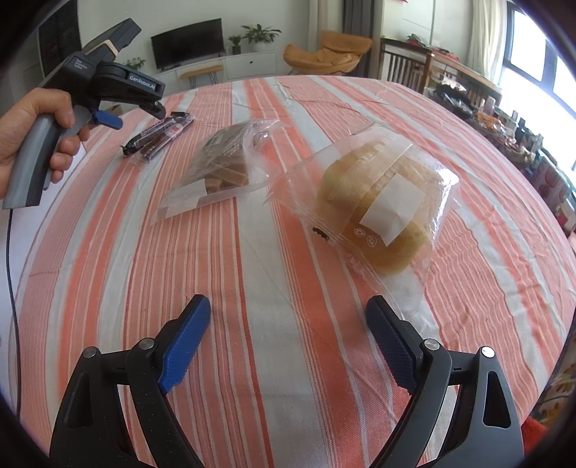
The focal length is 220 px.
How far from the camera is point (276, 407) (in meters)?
0.09

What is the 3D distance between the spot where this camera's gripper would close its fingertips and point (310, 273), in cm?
2.1

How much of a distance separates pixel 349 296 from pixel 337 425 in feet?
0.24

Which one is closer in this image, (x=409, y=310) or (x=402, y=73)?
(x=409, y=310)

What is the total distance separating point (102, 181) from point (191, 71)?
102.42 inches

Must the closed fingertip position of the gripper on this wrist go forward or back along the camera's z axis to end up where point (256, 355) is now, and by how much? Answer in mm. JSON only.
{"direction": "back", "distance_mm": 25}

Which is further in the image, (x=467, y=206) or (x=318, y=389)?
(x=467, y=206)

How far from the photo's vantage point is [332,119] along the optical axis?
274 millimetres

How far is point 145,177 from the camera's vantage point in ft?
0.67

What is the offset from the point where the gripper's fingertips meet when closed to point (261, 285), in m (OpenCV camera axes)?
(-0.015, -0.008, 0.000)

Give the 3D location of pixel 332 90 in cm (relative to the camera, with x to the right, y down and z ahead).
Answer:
(9.6, -30.4, 37.6)

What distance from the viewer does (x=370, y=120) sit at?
0.28 meters

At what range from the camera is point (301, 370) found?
0.10 m

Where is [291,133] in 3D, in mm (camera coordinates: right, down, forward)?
(7, -124, 243)

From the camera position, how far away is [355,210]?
0.11 metres

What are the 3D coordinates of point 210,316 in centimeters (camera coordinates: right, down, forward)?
(-4.2, 4.3, 11.4)

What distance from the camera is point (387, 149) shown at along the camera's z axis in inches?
4.81

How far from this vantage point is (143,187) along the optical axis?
194mm

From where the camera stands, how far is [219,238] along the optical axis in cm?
15.1

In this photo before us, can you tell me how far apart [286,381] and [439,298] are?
108 millimetres

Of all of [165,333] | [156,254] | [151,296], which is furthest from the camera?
[156,254]

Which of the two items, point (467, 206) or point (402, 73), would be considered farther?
point (402, 73)

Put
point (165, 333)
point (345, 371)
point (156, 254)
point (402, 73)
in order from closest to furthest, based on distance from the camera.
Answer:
point (165, 333), point (345, 371), point (156, 254), point (402, 73)

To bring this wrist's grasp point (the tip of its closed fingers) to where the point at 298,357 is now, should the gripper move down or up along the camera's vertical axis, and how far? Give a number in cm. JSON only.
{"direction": "down", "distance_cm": 2.5}

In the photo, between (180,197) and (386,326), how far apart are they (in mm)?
156

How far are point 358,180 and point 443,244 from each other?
100 mm

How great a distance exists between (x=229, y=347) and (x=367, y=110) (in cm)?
37.2
